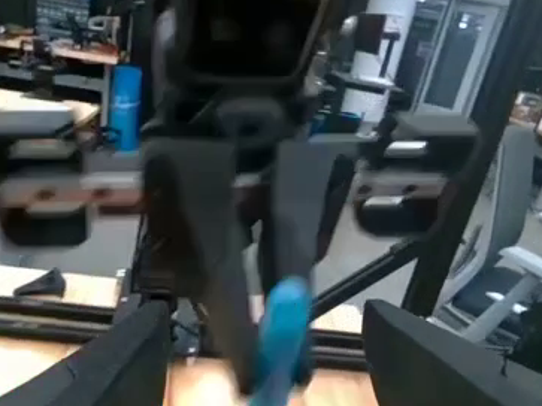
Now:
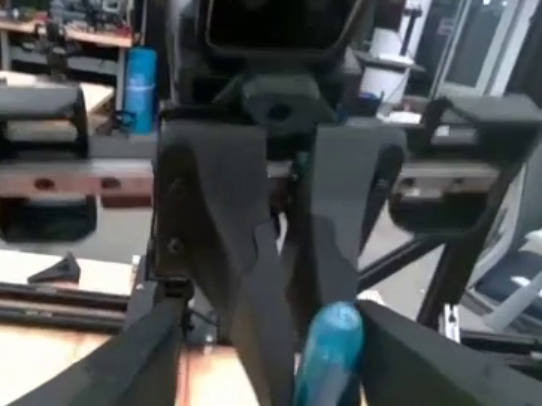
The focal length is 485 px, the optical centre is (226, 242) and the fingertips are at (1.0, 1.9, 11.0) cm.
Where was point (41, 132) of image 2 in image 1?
[40, 149]
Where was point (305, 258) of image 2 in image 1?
[269, 253]
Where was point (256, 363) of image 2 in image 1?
[226, 346]
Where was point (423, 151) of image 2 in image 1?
[379, 162]
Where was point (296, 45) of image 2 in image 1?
[262, 73]
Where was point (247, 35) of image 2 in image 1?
[220, 65]
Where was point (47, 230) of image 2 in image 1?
[47, 235]
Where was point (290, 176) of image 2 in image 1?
[261, 186]
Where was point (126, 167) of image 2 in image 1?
[115, 180]
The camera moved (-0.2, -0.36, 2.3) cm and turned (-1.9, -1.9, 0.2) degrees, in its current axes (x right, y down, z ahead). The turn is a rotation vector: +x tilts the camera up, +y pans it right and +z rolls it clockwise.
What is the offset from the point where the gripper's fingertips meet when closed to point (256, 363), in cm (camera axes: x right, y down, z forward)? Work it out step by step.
In image 1: (226, 346)
Lens distortion: small
Without the rotation = (226, 346) rotated by (1.9, 1.9, -0.2) degrees = (242, 329)
Disparity in y = 329 - 363 = -34 px
Pixels from centre = 329 - 242 = 87 px
Depth = (focal length × move down - pixels from centre × move ahead) / disparity = (485 × (-0.36) - 87 × 2.3) / (-34) = (-174.6 - 200.1) / (-34) = -374.7 / (-34) = 11.0 cm
Right of the camera = (x - centre x) × depth / focal length = (256 - 226) × 11.0 / 485 = 0.7 cm
Down from the camera = (y - centre y) × depth / focal length = (363 - 242) × 11.0 / 485 = 2.7 cm
Offset = (right, down, depth) - fingertips = (0.7, 2.7, 11.0) - (1.0, 1.9, 11.0) = (-0.3, 0.8, 0.0) cm
Between the fingers? yes
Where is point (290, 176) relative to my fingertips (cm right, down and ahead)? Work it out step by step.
In image 1: (261, 186)
Lens distortion: small
Without the rotation = (261, 186) rotated by (1.9, 1.9, -0.2) degrees = (277, 169)
Disparity in x = 277 - 290 = -13 px
Pixels from centre = 277 - 226 = 51 px
Depth = (focal length × move right - pixels from centre × move ahead) / disparity = (485 × (-0.2) - 51 × 2.3) / (-13) = (-97 - 117.3) / (-13) = -214.3 / (-13) = 16.5 cm
Right of the camera = (x - centre x) × depth / focal length = (290 - 226) × 16.5 / 485 = 2.2 cm
Down from the camera = (y - centre y) × depth / focal length = (176 - 242) × 16.5 / 485 = -2.2 cm
Offset = (right, down, depth) - fingertips = (2.2, -2.2, 16.5) - (1.0, 1.9, 11.0) = (1.2, -4.1, 5.5) cm
Between the fingers? no
